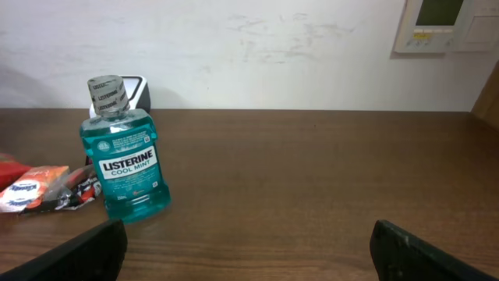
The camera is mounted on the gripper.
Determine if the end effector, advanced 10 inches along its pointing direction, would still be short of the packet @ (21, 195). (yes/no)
No
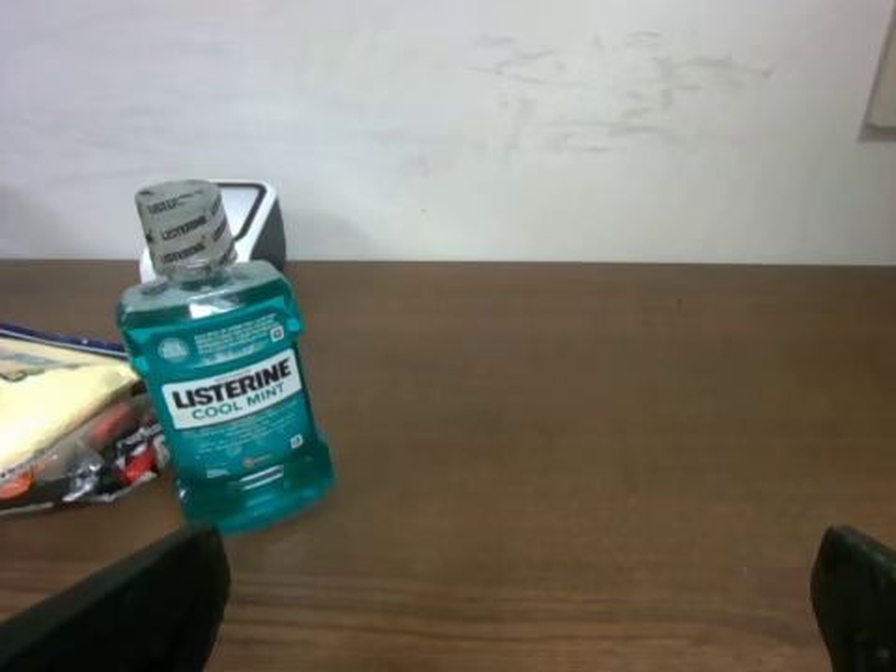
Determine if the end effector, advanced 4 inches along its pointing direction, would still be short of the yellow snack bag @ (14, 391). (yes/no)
Yes
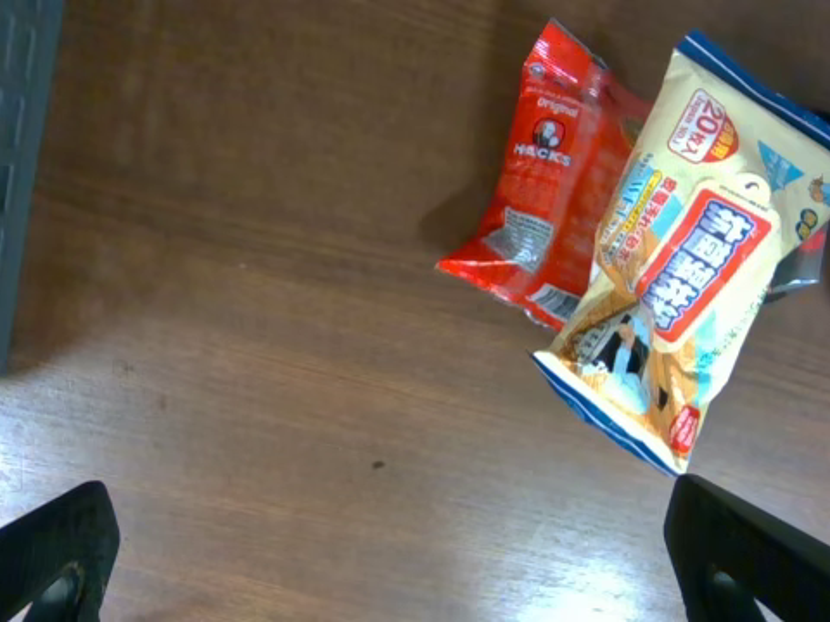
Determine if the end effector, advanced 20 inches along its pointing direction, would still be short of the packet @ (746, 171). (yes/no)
No
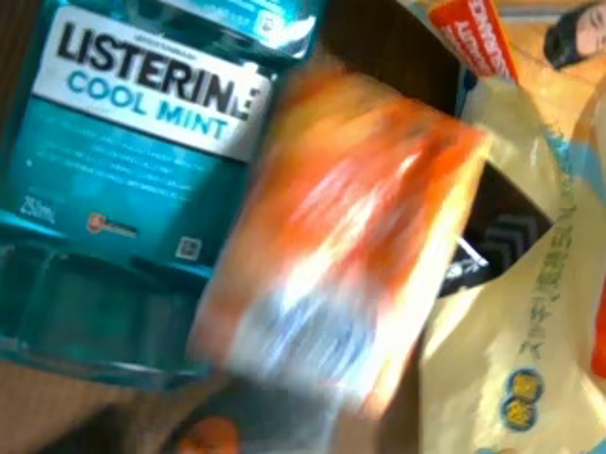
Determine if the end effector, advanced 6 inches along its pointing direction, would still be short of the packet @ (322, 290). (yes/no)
No
